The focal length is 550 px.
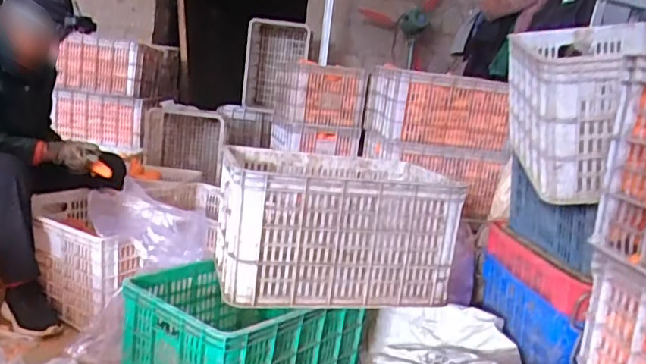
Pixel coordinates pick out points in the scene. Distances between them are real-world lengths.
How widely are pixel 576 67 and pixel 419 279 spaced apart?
528 mm

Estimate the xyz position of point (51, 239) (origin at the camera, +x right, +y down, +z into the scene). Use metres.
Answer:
(-0.735, 0.155, 1.505)

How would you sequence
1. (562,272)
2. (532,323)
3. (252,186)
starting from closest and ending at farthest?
(252,186) → (562,272) → (532,323)

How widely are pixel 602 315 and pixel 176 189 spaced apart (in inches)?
61.73

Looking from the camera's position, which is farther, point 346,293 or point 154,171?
point 154,171

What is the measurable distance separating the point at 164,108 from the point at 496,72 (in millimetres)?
1541

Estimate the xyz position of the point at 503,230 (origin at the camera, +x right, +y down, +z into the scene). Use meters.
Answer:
(0.524, 0.139, 1.606)

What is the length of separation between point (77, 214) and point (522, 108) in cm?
141.6

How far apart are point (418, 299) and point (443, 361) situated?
187mm

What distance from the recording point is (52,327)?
1374 millimetres

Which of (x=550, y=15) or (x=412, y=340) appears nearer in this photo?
(x=412, y=340)

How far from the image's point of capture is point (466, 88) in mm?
2047

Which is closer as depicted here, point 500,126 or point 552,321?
point 552,321

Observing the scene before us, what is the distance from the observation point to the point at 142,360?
1.151 meters

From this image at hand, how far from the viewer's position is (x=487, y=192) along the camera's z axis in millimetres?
2082

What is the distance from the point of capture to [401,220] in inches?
46.35

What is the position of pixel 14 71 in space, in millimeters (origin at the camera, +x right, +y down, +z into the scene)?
(-952, -340, 1709)

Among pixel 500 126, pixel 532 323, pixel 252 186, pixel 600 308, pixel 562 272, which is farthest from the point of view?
pixel 500 126

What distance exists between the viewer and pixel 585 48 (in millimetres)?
1434

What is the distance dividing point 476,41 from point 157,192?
4.991 ft

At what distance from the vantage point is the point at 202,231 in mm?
1495

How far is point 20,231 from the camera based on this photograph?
144.7 cm

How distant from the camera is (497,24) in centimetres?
235.7
